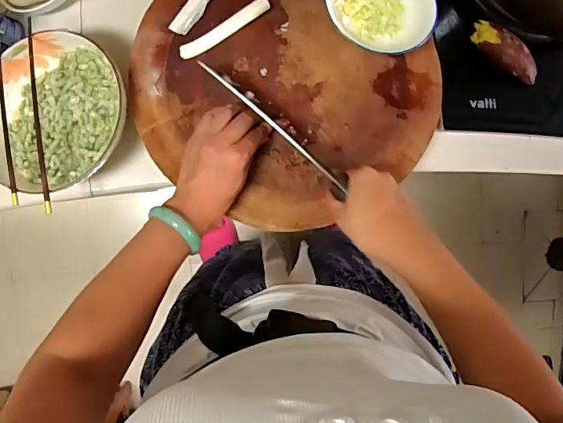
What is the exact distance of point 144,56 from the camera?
552mm

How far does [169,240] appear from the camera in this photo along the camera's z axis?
464mm

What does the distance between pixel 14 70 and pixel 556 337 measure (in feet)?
5.842

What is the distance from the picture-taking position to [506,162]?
624 mm

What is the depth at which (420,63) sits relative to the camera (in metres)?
0.561

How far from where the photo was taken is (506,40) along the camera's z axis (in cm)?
55.2

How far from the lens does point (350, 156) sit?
1.855ft

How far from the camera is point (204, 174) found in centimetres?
48.9

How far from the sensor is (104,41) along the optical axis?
24.53 inches

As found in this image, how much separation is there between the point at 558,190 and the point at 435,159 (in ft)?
3.832

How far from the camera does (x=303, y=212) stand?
1.808ft

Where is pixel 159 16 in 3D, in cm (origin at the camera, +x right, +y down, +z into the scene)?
(-14.2, -24.4, 54.6)

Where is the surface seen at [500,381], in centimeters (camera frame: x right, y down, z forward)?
(18.1, 13.0, 34.8)

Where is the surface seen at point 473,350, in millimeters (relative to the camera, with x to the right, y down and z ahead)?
(163, 109, 370)
